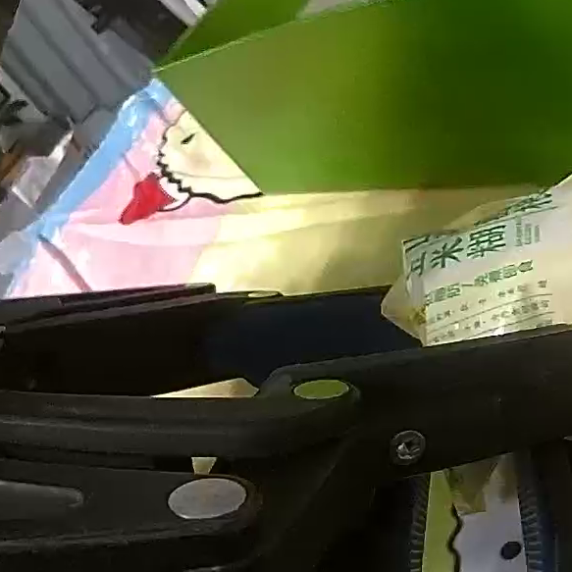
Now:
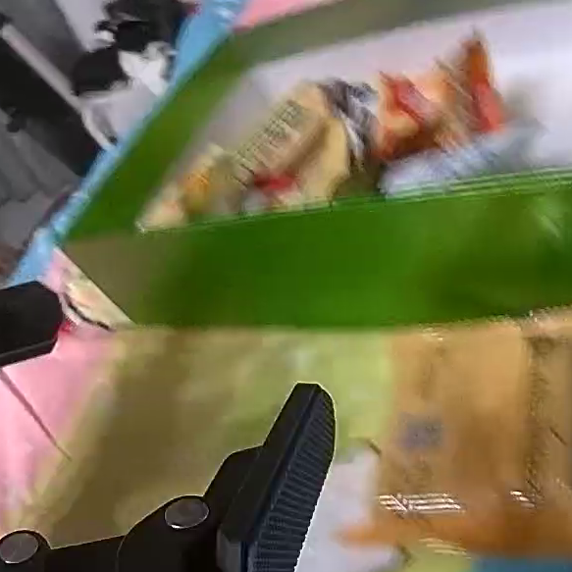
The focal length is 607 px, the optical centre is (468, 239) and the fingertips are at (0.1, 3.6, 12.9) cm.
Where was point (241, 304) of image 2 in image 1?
[453, 141]
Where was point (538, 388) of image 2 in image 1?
out of view
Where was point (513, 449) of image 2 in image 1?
out of view
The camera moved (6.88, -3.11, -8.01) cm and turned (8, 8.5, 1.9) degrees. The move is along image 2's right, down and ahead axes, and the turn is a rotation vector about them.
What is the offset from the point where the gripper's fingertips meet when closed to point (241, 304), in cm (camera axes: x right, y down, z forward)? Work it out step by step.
Match in image 1: (453, 141)
Lens distortion: too large to triangulate
Estimated depth ≈ 25.4 cm
Right of the camera ≈ -10.0 cm
Down from the camera ≈ 2.9 cm
Offset = (right, down, depth) - fingertips = (-10.0, 2.9, 25.4) - (0.1, 3.6, 12.9) = (-10.1, -0.7, 12.5) cm
Between the fingers? no
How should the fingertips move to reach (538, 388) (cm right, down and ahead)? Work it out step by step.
Match in image 1: out of view, so can't triangulate
Estimated depth ≈ 17.3 cm
Right of the camera = (x - centre x) × depth / focal length = (538 - 468) × 17.3 / 607 = 2.0 cm
Down from the camera = (y - centre y) × depth / focal length = (388 - 239) × 17.3 / 607 = 4.2 cm
Offset = (right, down, depth) - fingertips = (2.0, 4.2, 17.3) - (0.1, 3.6, 12.9) = (1.9, 0.6, 4.4) cm
Between the fingers? no
